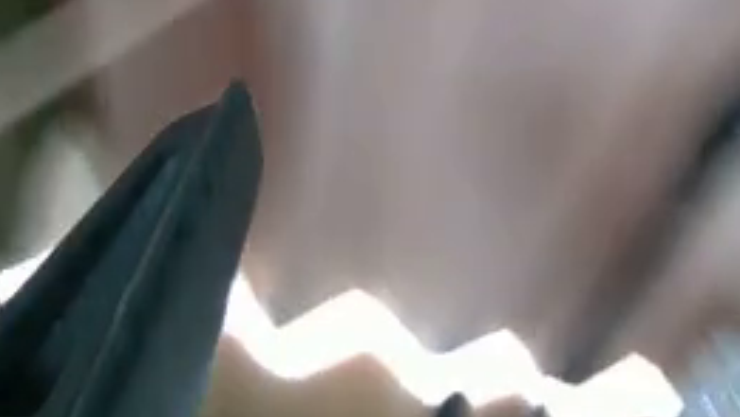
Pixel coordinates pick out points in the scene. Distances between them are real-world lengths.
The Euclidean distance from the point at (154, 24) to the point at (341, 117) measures 178 mm.
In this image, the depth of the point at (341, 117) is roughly 846 mm.
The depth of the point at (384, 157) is 886 mm.
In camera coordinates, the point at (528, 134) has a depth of 835 mm.
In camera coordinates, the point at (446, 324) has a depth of 1182 mm.
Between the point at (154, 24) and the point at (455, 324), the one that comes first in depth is the point at (154, 24).
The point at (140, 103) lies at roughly 860 mm from the camera.
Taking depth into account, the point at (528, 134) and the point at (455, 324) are 409 mm apart.
